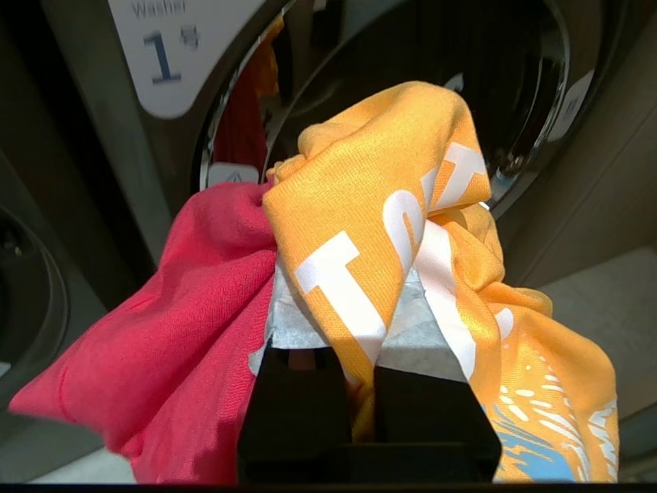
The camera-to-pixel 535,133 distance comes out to 57 centimetres.
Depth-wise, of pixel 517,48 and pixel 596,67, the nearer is pixel 517,48.
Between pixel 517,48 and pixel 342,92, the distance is 20 centimetres.
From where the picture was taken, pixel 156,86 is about 32 centimetres away.
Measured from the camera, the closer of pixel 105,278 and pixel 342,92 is pixel 342,92.
